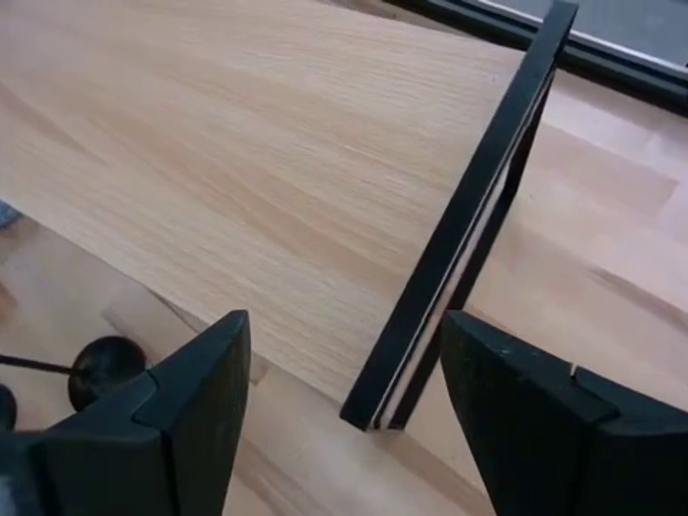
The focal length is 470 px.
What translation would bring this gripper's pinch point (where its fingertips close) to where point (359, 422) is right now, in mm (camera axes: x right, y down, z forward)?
(2, 37, 48)

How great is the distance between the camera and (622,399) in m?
0.069

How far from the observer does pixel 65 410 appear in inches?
14.62

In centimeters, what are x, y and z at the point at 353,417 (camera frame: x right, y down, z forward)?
(0.3, 5.4, 15.9)

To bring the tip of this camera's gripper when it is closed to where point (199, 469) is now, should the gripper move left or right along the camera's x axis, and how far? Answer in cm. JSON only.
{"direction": "left", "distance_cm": 2.4}

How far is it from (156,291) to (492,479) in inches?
7.37

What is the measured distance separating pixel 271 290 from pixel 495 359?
147mm

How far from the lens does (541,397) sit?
0.072m

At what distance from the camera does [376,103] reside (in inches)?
9.64

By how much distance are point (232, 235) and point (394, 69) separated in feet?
0.405

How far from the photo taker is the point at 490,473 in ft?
0.286

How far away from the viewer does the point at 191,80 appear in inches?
10.90

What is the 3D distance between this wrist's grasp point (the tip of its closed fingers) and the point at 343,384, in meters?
0.095

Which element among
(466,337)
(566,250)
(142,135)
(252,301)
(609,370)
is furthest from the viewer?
(566,250)

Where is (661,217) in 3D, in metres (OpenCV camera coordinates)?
(0.227, -0.029, 0.349)

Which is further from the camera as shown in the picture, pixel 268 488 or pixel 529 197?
pixel 529 197

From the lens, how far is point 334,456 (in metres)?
0.327

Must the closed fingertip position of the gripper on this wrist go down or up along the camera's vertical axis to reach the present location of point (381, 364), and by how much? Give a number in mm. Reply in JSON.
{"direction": "down", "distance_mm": 19}

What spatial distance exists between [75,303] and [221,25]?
0.908 feet

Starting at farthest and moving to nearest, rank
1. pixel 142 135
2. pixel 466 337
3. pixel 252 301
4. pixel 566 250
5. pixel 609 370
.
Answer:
pixel 566 250
pixel 609 370
pixel 142 135
pixel 252 301
pixel 466 337

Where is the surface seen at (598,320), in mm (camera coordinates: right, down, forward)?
(174, 43, 331)

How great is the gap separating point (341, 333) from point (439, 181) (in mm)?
84

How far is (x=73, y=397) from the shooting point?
14.24 inches

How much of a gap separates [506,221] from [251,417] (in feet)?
0.803

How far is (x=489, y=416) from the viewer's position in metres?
0.087

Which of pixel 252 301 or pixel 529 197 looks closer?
pixel 252 301

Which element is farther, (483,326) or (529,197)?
(529,197)
